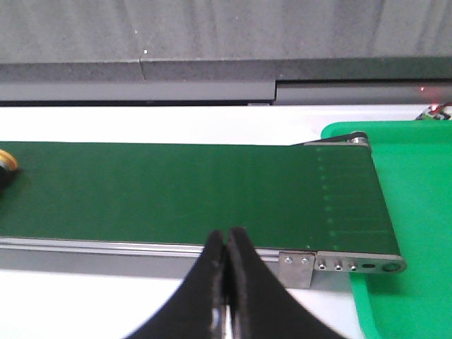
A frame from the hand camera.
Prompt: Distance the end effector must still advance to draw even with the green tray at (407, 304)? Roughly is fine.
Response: 18 centimeters

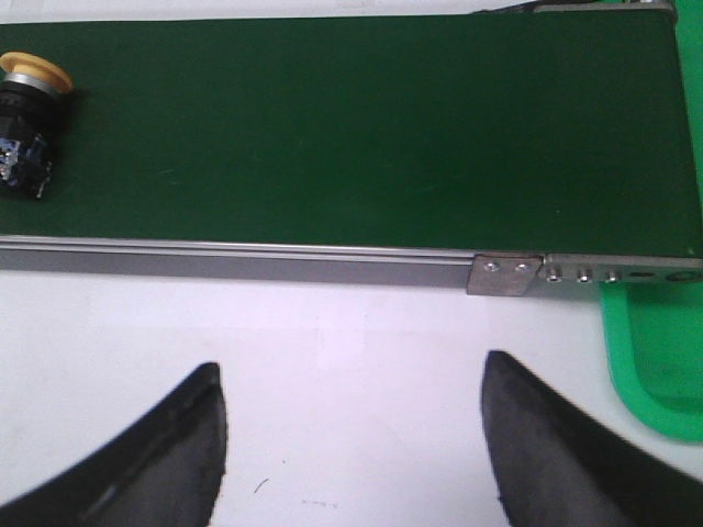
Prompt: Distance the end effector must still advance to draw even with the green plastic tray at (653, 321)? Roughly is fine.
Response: 19 centimeters

